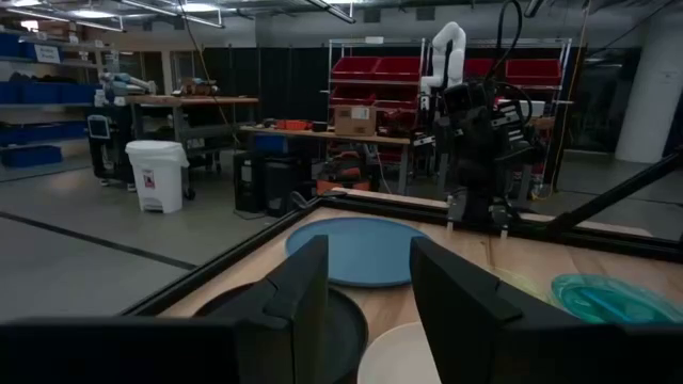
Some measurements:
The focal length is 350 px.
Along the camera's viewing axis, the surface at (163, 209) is 10 feet out.
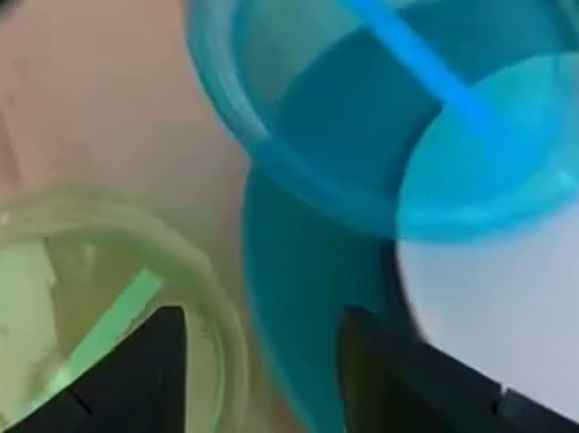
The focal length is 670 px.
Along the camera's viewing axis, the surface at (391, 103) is 1 foot out.
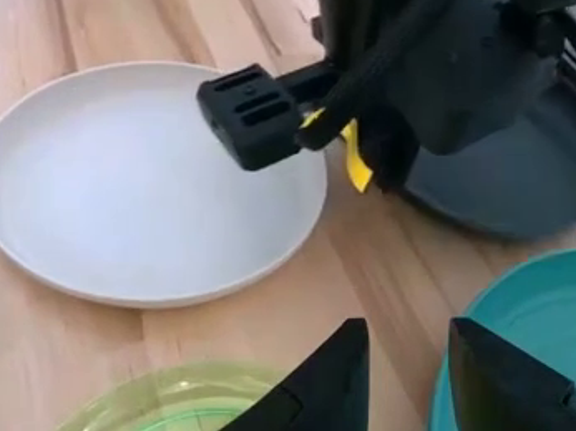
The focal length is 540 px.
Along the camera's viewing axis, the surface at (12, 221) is 1 foot out.
